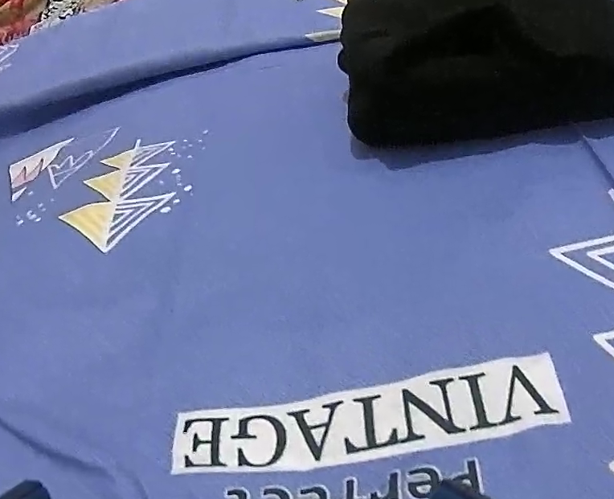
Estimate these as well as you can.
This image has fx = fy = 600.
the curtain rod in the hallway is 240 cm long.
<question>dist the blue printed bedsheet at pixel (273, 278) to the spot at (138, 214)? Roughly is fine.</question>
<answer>0.14 m</answer>
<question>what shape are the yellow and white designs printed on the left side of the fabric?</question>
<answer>they're triangles, stacked a bit like little trees.</answer>
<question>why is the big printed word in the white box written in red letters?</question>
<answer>the letters in the white box are actually dark, not red.</answer>
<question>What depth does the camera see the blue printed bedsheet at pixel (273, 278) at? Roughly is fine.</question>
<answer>0.33 m</answer>
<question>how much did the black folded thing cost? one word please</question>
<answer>unknown</answer>
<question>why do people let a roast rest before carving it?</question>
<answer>resting helps the meat hold on to its juices when it's cut.</answer>
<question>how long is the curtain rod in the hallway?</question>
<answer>the curtain rod in the hallway is 240 cm long.</answer>
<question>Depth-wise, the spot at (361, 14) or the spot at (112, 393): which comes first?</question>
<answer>the spot at (112, 393)</answer>
